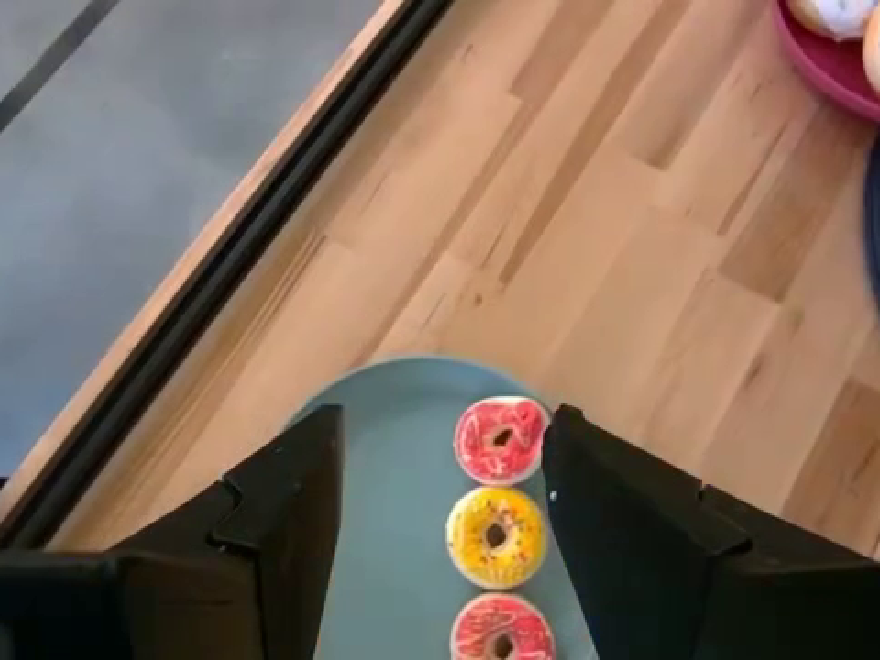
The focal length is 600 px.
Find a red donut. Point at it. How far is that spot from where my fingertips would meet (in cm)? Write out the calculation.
Where the fingertips would meet: at (453, 439), depth ≈ 11.0 cm
Red donut: at (501, 424), depth ≈ 30.2 cm
Forward = object depth - fingertip depth = 30.2 - 11.0 = 19.2 cm
Right of the fingertips ≈ 4.2 cm
Down from the fingertips ≈ 2.6 cm
Total distance = sqrt(forward^2 + right^2 + down^2) = sqrt(19.2^2 + 4.2^2 + 2.6^2) = 19.8 cm
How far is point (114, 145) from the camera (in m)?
1.48
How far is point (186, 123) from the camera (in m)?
1.47
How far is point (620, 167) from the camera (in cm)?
36.2
